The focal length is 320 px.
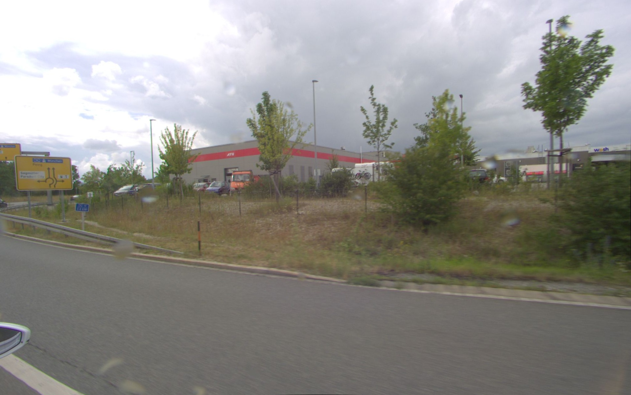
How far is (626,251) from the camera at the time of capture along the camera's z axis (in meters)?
7.14

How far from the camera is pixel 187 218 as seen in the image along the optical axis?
16308mm

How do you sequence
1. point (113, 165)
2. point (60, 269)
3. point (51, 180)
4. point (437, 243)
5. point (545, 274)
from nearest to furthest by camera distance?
1. point (545, 274)
2. point (60, 269)
3. point (437, 243)
4. point (51, 180)
5. point (113, 165)

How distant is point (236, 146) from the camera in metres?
48.4

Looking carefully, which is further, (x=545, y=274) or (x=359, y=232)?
(x=359, y=232)

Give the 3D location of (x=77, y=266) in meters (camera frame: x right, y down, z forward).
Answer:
(-5.76, 1.46, 7.79)

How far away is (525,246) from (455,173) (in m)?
2.78

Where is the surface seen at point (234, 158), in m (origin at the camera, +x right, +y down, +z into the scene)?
(-12.30, -6.58, 48.77)

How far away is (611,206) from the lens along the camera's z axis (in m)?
6.96

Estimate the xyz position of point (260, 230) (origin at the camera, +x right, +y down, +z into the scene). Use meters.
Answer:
(-2.10, 0.98, 12.31)

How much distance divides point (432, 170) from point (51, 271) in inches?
409

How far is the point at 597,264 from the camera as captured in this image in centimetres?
652

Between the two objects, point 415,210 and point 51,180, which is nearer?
point 415,210

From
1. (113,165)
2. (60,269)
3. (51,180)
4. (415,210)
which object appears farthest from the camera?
(113,165)

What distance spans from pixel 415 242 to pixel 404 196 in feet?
5.77

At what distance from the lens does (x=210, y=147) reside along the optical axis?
51529 millimetres

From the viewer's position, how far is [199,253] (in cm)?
875

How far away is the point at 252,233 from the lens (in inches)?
475

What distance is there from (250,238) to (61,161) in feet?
56.5

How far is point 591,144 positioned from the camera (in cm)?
4172

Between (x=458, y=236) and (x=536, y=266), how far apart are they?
220 centimetres

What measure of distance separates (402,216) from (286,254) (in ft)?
17.7
